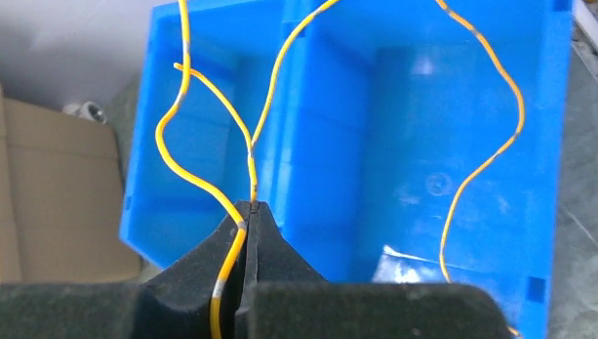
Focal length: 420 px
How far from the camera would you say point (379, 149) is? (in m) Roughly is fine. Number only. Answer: 0.36
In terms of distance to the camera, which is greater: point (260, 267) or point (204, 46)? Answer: point (204, 46)
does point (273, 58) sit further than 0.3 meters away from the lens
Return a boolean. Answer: True
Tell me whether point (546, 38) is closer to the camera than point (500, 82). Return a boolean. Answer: True
